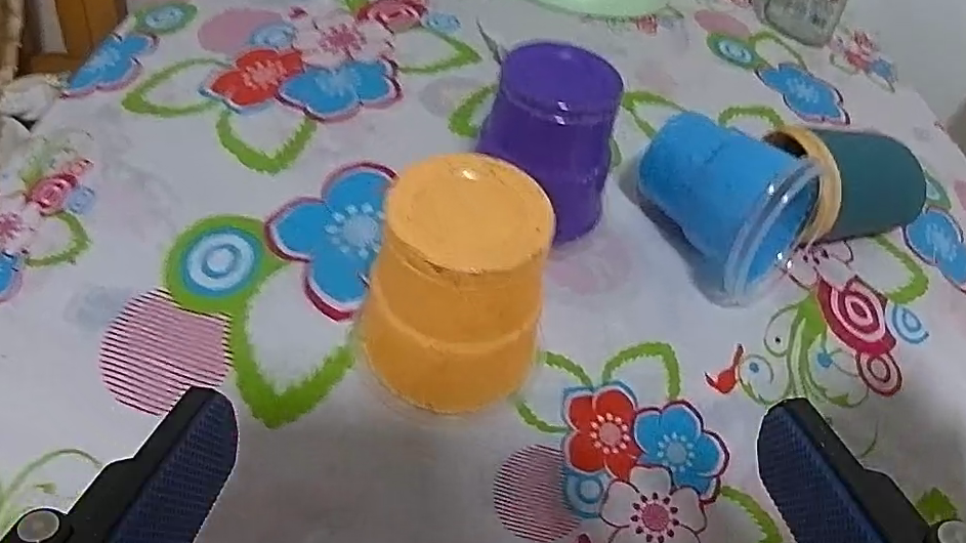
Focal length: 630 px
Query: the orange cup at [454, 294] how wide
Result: 5.5 cm, roughly.
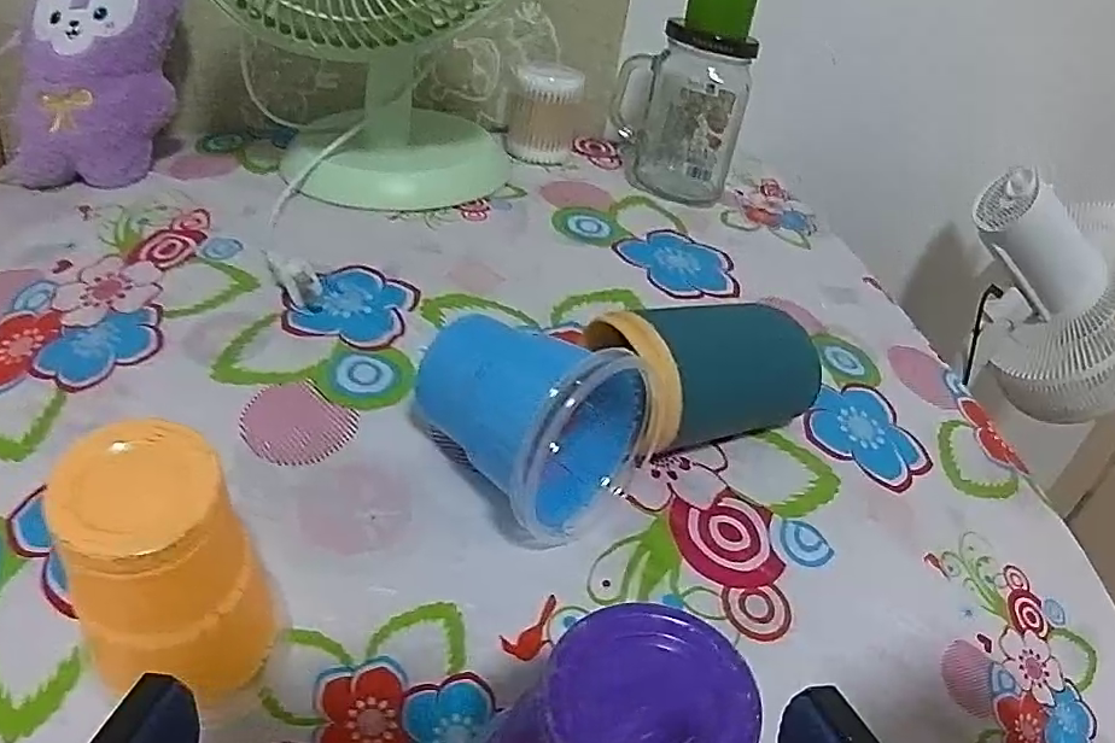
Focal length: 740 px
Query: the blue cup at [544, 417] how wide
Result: 6.4 cm, roughly.
